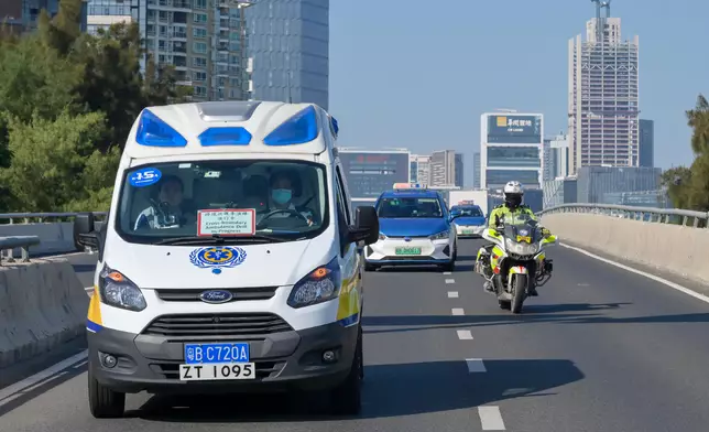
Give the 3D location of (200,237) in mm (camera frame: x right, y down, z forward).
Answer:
(-998, 140, 9445)

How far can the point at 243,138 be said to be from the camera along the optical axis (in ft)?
33.2

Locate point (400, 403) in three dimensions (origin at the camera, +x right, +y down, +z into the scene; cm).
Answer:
(32, 130, 1008)

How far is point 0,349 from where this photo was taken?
11734 millimetres

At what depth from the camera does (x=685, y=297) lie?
68.6 feet

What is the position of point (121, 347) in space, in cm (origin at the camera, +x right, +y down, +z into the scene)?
(-143, 81, 891)

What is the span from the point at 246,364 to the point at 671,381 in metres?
3.97

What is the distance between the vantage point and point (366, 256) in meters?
28.1

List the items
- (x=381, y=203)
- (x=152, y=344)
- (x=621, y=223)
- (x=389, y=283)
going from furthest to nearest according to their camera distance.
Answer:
1. (x=621, y=223)
2. (x=381, y=203)
3. (x=389, y=283)
4. (x=152, y=344)

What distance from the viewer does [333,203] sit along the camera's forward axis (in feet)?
32.4

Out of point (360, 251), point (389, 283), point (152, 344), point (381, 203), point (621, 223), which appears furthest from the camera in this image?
point (621, 223)

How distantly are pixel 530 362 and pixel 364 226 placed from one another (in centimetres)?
331

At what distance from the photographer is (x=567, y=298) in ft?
69.3

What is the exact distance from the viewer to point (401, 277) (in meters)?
26.7

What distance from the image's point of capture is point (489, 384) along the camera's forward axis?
1116 cm

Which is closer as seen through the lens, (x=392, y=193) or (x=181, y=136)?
(x=181, y=136)

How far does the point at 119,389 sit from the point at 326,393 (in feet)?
6.39

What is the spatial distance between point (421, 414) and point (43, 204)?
60167 mm

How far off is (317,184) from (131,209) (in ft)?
4.22

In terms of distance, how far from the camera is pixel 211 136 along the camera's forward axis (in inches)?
398

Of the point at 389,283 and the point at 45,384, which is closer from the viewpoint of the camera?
the point at 45,384

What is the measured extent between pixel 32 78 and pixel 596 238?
136 feet

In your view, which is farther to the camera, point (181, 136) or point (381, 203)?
point (381, 203)
